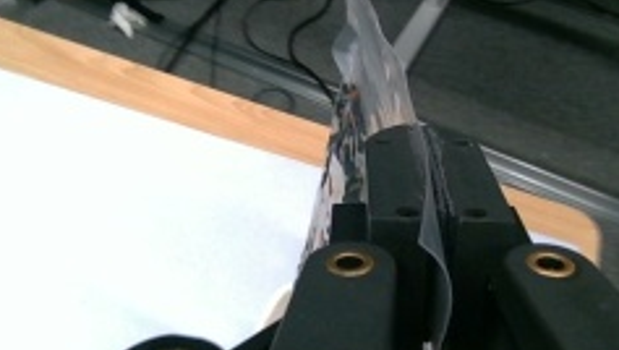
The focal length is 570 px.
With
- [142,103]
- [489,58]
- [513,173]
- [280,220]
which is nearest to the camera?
[280,220]

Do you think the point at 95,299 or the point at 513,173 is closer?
the point at 95,299

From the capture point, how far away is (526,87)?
145.9cm

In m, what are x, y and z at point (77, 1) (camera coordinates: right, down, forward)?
(-0.630, -0.477, 1.603)

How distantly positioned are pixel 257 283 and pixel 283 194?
0.078 meters

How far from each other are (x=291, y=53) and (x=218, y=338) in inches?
47.07

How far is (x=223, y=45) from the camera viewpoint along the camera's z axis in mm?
1509

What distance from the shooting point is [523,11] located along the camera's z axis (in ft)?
5.437

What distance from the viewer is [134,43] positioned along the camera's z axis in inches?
59.29

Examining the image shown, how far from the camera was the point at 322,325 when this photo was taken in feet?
0.205

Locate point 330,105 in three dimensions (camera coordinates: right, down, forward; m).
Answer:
(0.055, -0.170, 1.392)

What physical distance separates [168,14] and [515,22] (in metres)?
0.999

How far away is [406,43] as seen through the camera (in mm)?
1500

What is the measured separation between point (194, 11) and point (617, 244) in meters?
1.224

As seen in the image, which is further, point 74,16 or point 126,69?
point 74,16

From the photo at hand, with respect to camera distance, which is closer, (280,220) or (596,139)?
(280,220)

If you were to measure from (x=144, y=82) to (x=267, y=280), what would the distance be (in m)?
0.250

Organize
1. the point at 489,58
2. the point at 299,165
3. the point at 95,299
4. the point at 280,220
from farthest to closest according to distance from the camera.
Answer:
the point at 489,58
the point at 299,165
the point at 280,220
the point at 95,299

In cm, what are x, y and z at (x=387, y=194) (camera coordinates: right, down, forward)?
(1.2, 0.3, 8.7)

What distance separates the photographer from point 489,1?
1.680 m

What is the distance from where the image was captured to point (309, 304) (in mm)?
66

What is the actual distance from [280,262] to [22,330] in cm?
17.1

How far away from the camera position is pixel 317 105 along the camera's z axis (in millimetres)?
1391
